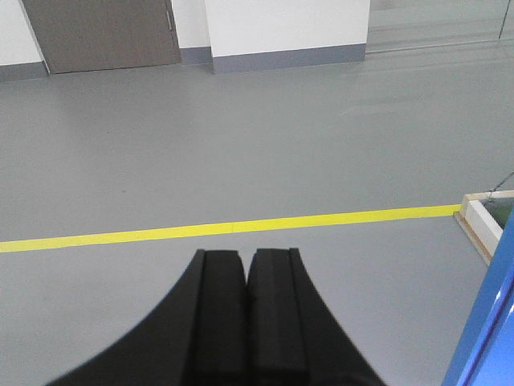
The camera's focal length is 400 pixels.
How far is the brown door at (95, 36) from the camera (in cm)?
279.1
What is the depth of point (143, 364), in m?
0.077
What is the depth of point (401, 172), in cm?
160.6
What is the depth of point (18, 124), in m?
2.368
